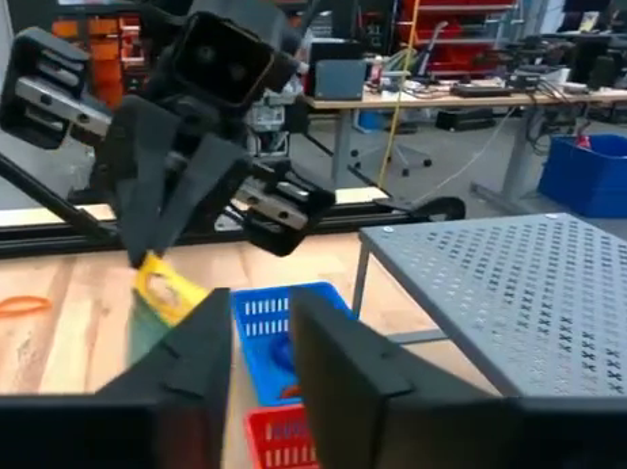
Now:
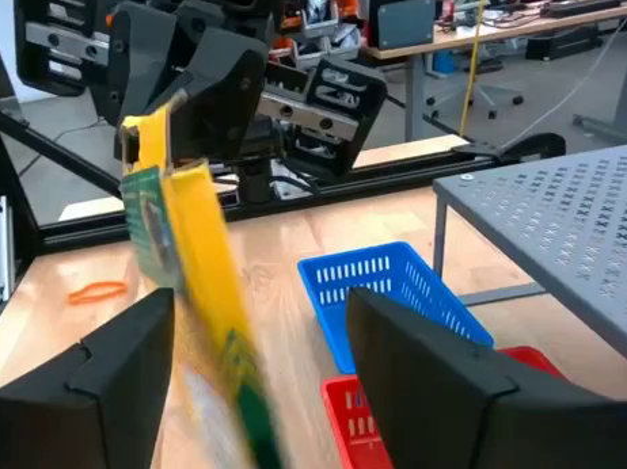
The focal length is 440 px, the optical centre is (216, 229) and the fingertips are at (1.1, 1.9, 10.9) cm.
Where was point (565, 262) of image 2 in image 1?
[464, 313]
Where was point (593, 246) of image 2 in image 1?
[487, 301]
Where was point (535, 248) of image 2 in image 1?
[441, 299]
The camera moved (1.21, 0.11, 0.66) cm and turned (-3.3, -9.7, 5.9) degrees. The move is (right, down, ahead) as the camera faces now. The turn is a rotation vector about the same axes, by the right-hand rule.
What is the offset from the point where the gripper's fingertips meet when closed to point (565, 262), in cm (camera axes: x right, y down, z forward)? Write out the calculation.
Same point in image 1: (464, 313)
Lens distortion: small, but the parallax is too slight for a reliable depth
Depth by eye ≈ 25.6 cm
Right of the camera ≈ 20.6 cm
Down from the camera ≈ 1.9 cm
Offset = (right, down, depth) − fingertips = (20.6, 1.9, 25.6) − (1.1, 1.9, 10.9) = (19.5, 0.0, 14.7) cm
Between the fingers? no
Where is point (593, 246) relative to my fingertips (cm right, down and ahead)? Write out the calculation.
Same point in image 1: (487, 301)
Lens distortion: small, but the parallax is too slight for a reliable depth
Depth by eye ≈ 26.3 cm
Right of the camera ≈ 22.9 cm
Down from the camera ≈ 1.0 cm
Offset = (right, down, depth) − fingertips = (22.9, 1.0, 26.3) − (1.1, 1.9, 10.9) = (21.8, -0.9, 15.4) cm
Between the fingers? no
